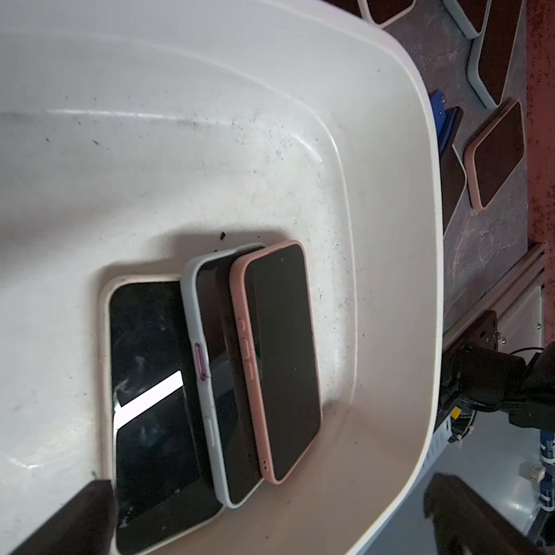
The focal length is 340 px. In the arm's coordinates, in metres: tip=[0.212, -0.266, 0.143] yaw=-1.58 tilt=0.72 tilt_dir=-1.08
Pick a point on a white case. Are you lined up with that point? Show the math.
White case: pixel (190, 298)
Where the gripper would land, going straight down: (142, 371)
Gap right in the image: about 0.022 m
Gap up in the image: about 0.038 m
Image right, in the arm's axes = (cos(yaw), sin(yaw)) = (cos(-1.58), sin(-1.58)) = (-0.009, -1.000)
Image up, in the arm's axes = (-sin(yaw), cos(yaw)) = (1.000, -0.009)
Move = gap right * image right + gap up * image up = 0.022 * (-0.009, -1.000) + 0.038 * (1.000, -0.009) = (0.038, -0.022) m
Goal = tip + move = (0.212, -0.266) + (0.038, -0.022) = (0.250, -0.288) m
Distance to move = sqrt(0.038^2 + (-0.022)^2) = 0.044 m
Lined up (within 0.02 m)? 0.044 >= 0.02, so no
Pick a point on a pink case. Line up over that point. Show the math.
Pink case: pixel (237, 272)
Where the gripper would land, going straight down: (142, 371)
Gap right in the image: about 0.051 m
Gap up in the image: about 0.049 m
Image right, in the arm's axes = (cos(yaw), sin(yaw)) = (cos(-1.58), sin(-1.58)) = (-0.009, -1.000)
Image up, in the arm's axes = (-sin(yaw), cos(yaw)) = (1.000, -0.009)
Move = gap right * image right + gap up * image up = 0.051 * (-0.009, -1.000) + 0.049 * (1.000, -0.009) = (0.049, -0.051) m
Goal = tip + move = (0.212, -0.266) + (0.049, -0.051) = (0.261, -0.317) m
Distance to move = sqrt(0.049^2 + (-0.051)^2) = 0.071 m
Already lined up (within 0.02 m)? 0.071 >= 0.02, so no
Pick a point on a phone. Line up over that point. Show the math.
Phone: pixel (268, 274)
Where the gripper would land, going straight down: (142, 371)
Gap right in the image: about 0.076 m
Gap up in the image: about 0.047 m
Image right, in the arm's axes = (cos(yaw), sin(yaw)) = (cos(-1.58), sin(-1.58)) = (-0.009, -1.000)
Image up, in the arm's axes = (-sin(yaw), cos(yaw)) = (1.000, -0.009)
Move = gap right * image right + gap up * image up = 0.076 * (-0.009, -1.000) + 0.047 * (1.000, -0.009) = (0.046, -0.076) m
Goal = tip + move = (0.212, -0.266) + (0.046, -0.076) = (0.258, -0.342) m
Distance to move = sqrt(0.046^2 + (-0.076)^2) = 0.089 m
Already lined up (within 0.02 m)? 0.089 >= 0.02, so no
